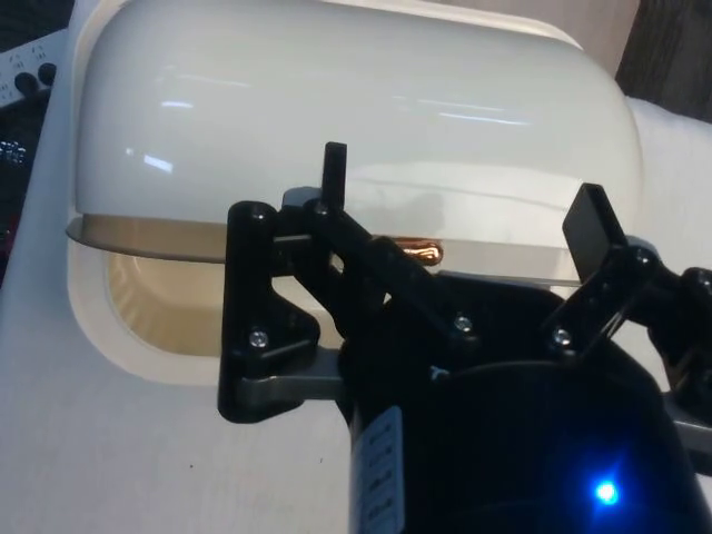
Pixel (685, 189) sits 65.5 cm from the camera.
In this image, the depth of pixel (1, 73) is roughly 125.2 cm.
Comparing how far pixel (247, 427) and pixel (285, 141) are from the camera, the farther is pixel (247, 427).
